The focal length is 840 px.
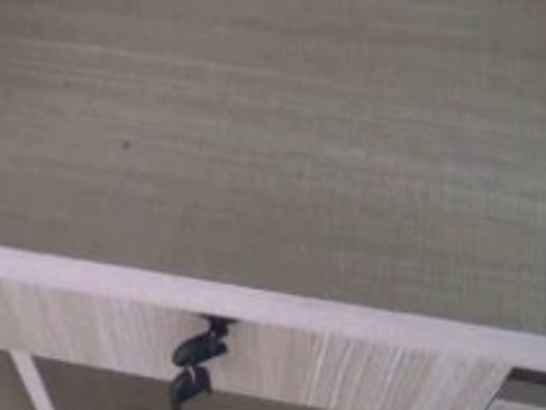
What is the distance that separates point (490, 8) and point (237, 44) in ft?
0.463

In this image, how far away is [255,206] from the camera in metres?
0.389

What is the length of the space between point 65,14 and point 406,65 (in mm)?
184

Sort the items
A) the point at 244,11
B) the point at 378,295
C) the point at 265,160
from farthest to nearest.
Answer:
the point at 244,11 → the point at 265,160 → the point at 378,295

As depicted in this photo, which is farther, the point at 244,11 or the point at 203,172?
the point at 244,11

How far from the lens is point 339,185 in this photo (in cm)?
40.0

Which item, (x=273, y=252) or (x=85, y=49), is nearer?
(x=273, y=252)

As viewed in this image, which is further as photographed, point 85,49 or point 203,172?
point 85,49

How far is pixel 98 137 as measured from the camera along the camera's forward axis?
0.407 meters

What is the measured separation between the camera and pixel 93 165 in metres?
0.396

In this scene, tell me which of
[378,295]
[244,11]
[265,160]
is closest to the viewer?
[378,295]

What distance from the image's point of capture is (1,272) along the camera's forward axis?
1.242 ft

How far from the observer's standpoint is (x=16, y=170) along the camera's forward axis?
15.39 inches

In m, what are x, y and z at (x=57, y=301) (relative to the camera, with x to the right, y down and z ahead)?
(-0.112, 0.050, 0.421)

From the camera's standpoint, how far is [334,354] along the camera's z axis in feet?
1.409

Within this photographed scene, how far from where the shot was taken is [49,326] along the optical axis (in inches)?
17.76

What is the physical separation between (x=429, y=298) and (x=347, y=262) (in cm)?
3.8

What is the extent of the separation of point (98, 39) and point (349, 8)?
0.138 meters

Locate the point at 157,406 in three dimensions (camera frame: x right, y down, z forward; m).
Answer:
(-0.133, 0.233, 0.936)

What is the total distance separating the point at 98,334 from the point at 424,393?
7.03 inches

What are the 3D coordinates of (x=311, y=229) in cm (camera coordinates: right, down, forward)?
(1.6, 1.2, 38.3)

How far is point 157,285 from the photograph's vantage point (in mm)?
370

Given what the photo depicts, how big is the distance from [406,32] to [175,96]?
0.429 feet
